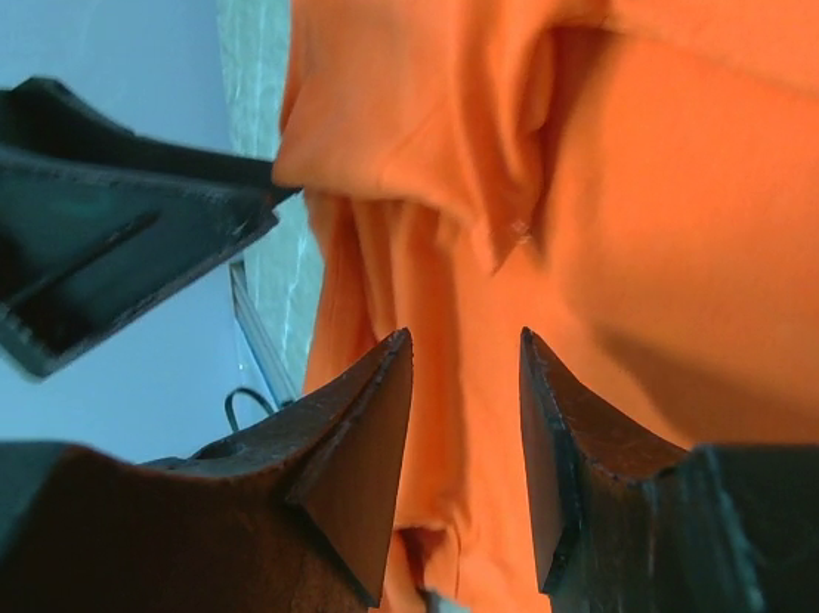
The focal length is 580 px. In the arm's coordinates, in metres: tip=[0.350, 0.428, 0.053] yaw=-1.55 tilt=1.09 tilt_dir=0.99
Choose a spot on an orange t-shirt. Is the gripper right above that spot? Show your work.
Orange t-shirt: at (648, 144)
Spot straight below the gripper: (562, 317)
Offset right in the image: about 0.027 m
Offset up in the image: about 0.051 m
Image right, in the arm's axes = (cos(yaw), sin(yaw)) = (cos(-1.55), sin(-1.55)) = (0.021, -1.000)
Image up, in the arm's axes = (-sin(yaw), cos(yaw)) = (1.000, 0.021)
Move = offset right * image right + offset up * image up = 0.027 * (0.021, -1.000) + 0.051 * (1.000, 0.021) = (0.052, -0.026) m
Target = tip + move = (0.350, 0.428) + (0.052, -0.026) = (0.402, 0.402) m
Length of the move = sqrt(0.052^2 + (-0.026)^2) = 0.058 m
Lined up (within 0.02 m)? 0.058 >= 0.02, so no
